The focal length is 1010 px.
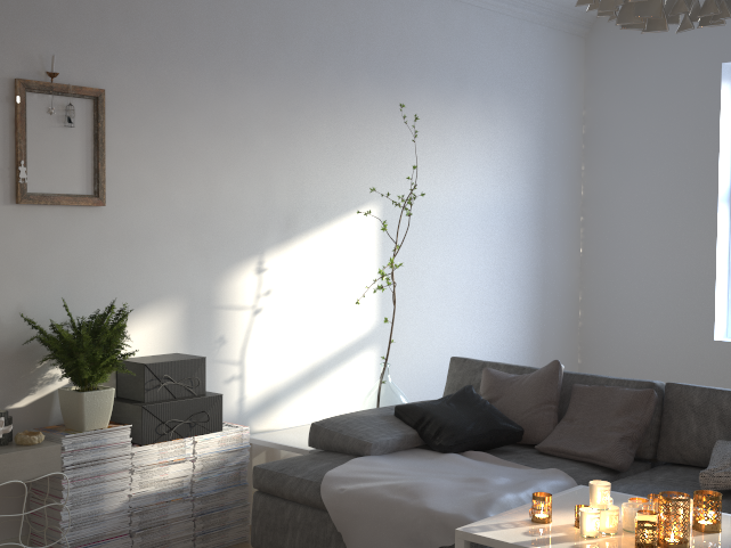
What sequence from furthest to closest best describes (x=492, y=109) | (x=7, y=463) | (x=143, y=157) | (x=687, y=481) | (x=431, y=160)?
(x=492, y=109) > (x=431, y=160) > (x=143, y=157) > (x=687, y=481) > (x=7, y=463)

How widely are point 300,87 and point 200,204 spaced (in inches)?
33.7

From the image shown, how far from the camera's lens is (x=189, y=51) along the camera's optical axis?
14.3 feet

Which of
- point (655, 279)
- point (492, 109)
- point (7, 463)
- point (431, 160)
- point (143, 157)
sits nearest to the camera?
point (7, 463)

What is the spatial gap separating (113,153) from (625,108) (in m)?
3.87

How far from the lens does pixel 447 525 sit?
333 centimetres

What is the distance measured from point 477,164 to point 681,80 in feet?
5.00

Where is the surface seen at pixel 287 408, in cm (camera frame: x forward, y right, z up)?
(490, -38, -65)

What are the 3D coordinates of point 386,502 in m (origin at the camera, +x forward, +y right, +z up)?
(3.51, 0.07, -0.80)

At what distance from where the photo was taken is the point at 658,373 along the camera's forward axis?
262 inches

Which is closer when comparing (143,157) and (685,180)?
(143,157)

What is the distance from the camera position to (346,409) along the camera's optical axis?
5218 millimetres

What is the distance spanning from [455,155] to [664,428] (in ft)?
7.35

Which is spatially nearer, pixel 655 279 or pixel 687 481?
pixel 687 481

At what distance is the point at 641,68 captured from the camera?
6.68 metres

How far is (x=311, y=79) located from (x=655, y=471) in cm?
240

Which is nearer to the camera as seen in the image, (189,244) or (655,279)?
(189,244)

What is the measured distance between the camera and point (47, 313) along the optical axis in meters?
3.87

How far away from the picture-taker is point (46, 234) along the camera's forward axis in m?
3.86

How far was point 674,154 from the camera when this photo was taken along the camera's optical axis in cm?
655

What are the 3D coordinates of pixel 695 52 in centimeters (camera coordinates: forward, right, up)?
(644, 205, 138)

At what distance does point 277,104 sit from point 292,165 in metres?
0.30

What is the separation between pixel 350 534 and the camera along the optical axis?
11.8 ft
